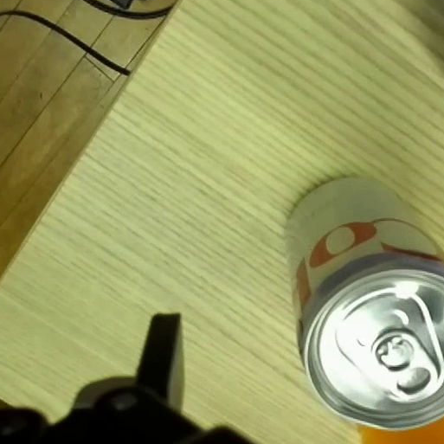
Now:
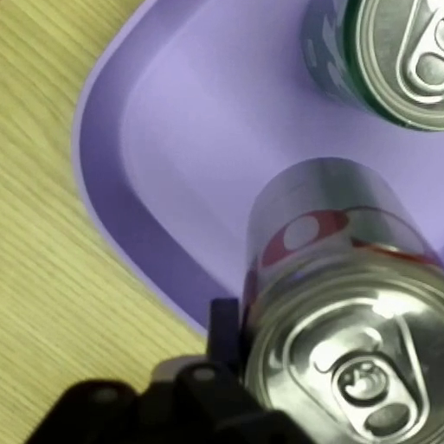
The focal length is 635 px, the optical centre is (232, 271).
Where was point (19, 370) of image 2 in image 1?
hidden
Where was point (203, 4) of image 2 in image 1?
out of view
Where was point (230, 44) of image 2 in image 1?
out of view
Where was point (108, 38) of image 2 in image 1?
out of view
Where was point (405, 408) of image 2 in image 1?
moved
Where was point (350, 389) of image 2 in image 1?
moved
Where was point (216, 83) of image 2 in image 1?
out of view
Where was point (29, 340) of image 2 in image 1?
hidden
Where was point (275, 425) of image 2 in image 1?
on the gripper
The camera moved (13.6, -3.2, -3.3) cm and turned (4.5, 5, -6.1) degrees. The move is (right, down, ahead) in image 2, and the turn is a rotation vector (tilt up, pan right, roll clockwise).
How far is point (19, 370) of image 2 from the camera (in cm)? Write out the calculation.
Match in image 1: hidden, so can't triangulate
Depth ≈ 32.3 cm
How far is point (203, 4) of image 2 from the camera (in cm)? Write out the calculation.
Match in image 1: out of view, so can't triangulate
Depth ≈ 26.7 cm
